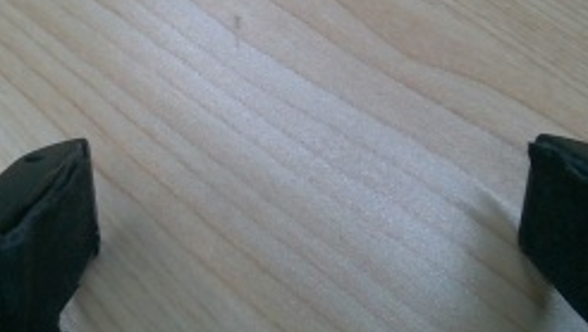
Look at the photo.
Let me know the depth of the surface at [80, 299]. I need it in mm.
97 mm.
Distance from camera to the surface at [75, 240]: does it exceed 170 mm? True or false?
False.
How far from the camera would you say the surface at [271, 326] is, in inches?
3.9 in.
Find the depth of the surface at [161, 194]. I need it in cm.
10.7 cm.
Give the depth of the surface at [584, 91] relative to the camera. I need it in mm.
123 mm.
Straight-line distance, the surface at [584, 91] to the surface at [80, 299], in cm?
11.8 cm.
